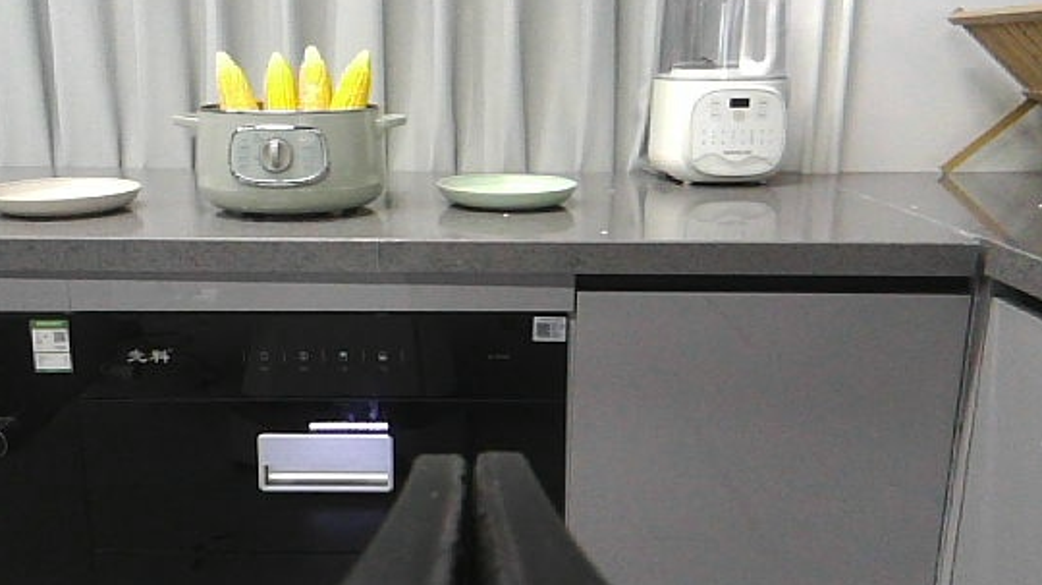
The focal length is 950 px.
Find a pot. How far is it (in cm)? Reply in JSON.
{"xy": [288, 159], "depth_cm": 125.2}
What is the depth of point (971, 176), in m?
1.627
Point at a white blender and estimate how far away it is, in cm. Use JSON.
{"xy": [720, 70], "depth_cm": 152.1}
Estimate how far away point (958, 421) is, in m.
1.155
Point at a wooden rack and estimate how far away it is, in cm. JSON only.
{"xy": [1031, 82], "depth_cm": 157.4}
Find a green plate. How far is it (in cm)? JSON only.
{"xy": [510, 192], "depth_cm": 133.7}
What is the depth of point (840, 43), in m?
1.650
